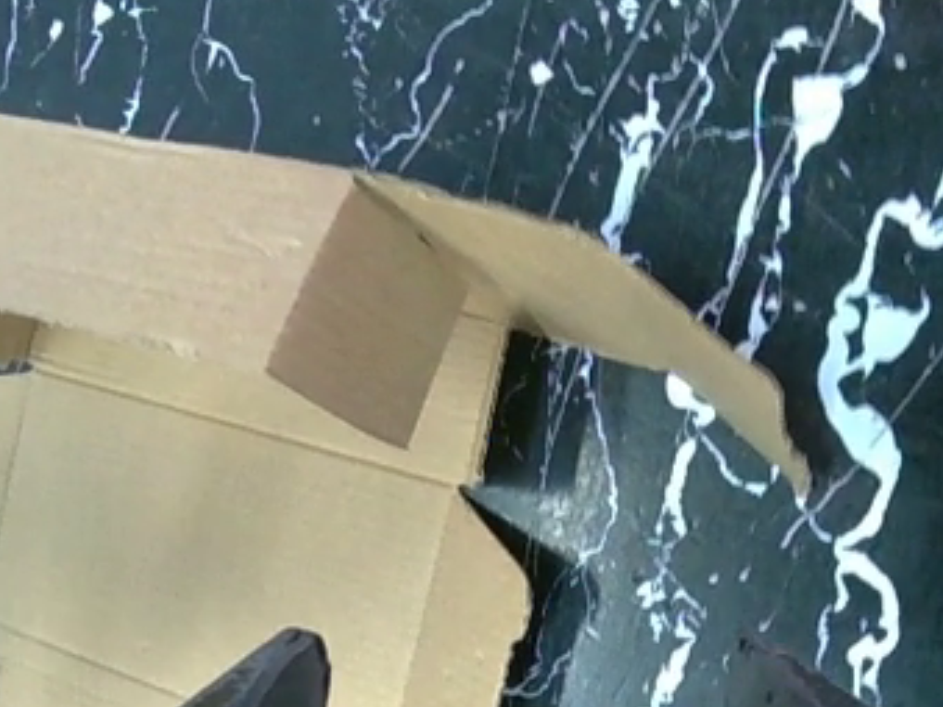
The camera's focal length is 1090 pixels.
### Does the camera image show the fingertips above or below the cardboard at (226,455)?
below

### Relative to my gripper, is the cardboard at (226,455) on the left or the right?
left

